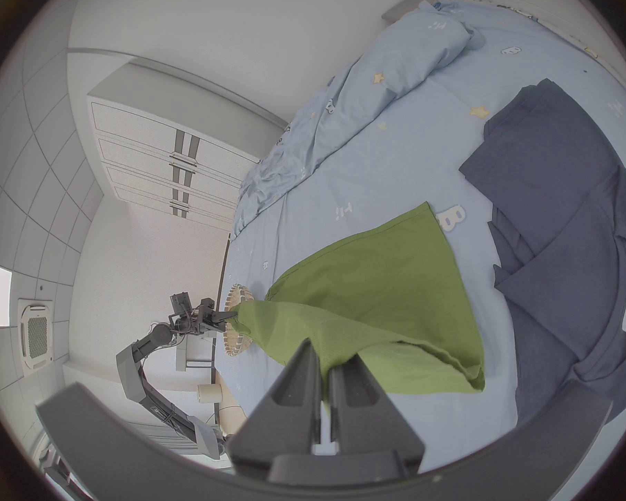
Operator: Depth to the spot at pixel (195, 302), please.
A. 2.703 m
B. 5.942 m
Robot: A. 2.703 m
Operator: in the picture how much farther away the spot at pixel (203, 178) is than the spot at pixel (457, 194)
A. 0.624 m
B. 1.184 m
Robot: B. 1.184 m
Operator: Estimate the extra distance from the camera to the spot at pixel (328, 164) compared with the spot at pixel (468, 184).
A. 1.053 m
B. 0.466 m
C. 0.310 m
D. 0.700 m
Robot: C. 0.310 m
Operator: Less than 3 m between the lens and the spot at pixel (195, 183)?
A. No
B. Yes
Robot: B. Yes
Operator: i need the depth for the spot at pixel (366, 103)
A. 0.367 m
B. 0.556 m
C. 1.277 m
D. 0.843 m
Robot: A. 0.367 m
